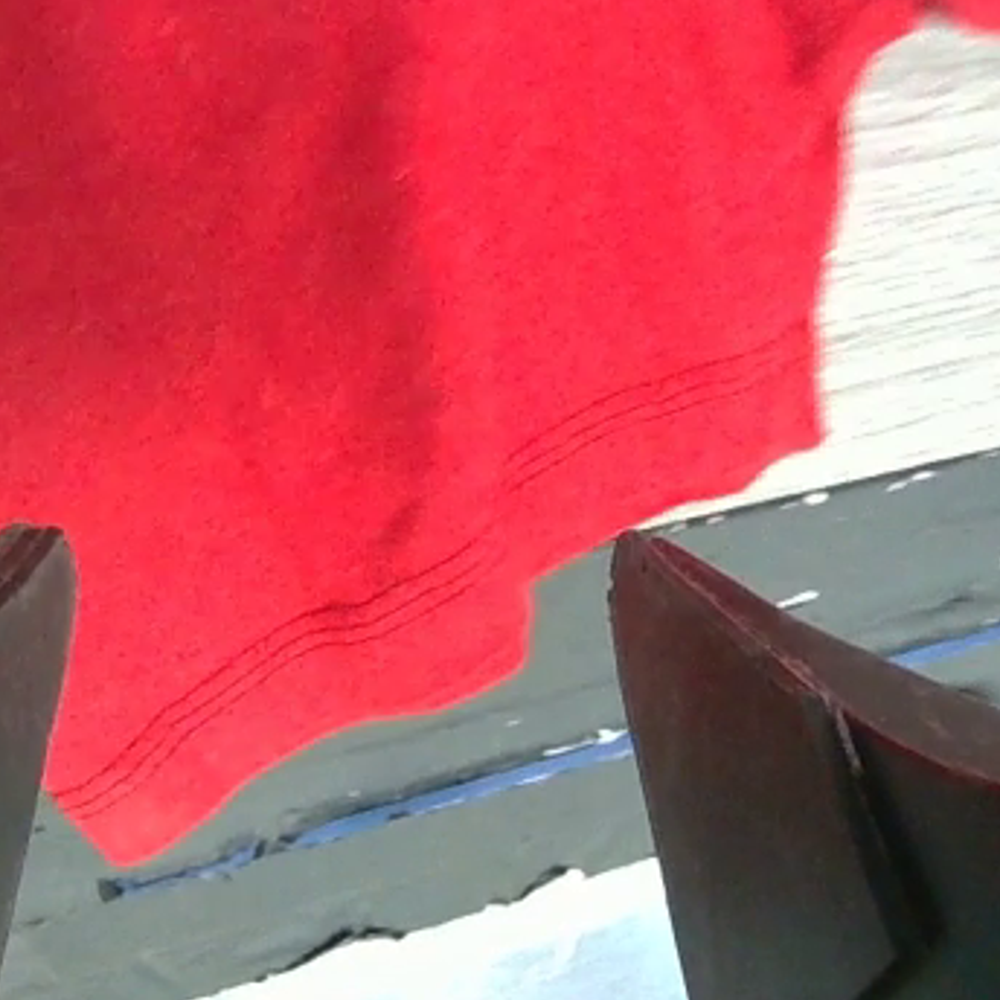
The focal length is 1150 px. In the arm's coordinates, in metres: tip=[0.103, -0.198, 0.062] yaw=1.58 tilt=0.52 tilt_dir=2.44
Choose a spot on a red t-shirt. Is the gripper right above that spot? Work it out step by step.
Red t-shirt: pixel (260, 149)
Going straight down, the gripper lands at: (233, 395)
Offset right in the image ≈ 0.006 m
Offset up in the image ≈ 0.041 m
Image right, in the arm's axes = (cos(yaw), sin(yaw)) = (cos(1.58), sin(1.58)) = (-0.009, 1.000)
Image up, in the arm's axes = (-sin(yaw), cos(yaw)) = (-1.000, -0.009)
Move = offset right × image right + offset up × image up = 0.006 × (-0.009, 1.000) + 0.041 × (-1.000, -0.009) = (-0.041, 0.006) m
Goal = tip + move = (0.103, -0.198) + (-0.041, 0.006) = (0.062, -0.192) m
Length of the move = √((-0.041)² + 0.006²) = 0.041 m
Lined up (within 0.02 m)? 0.041 ≥ 0.02, so no
